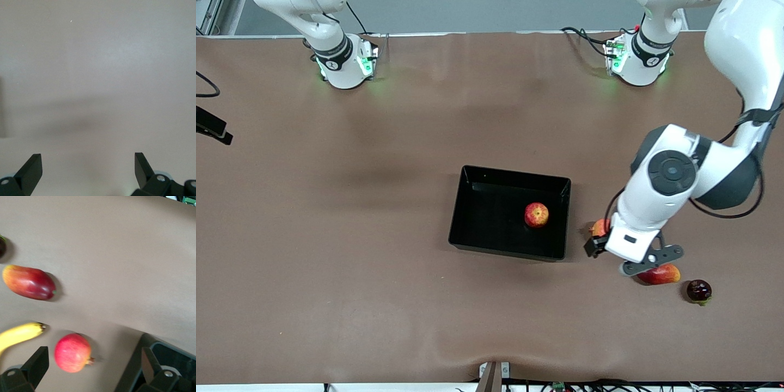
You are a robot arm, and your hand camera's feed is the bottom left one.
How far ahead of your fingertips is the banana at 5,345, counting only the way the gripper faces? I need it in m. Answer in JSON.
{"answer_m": 0.180}
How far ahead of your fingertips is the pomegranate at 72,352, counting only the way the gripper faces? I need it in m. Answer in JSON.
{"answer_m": 0.143}
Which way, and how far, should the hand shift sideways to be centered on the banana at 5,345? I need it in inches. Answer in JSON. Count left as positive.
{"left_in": 8.3}
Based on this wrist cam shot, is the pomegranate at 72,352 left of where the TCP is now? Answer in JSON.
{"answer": true}
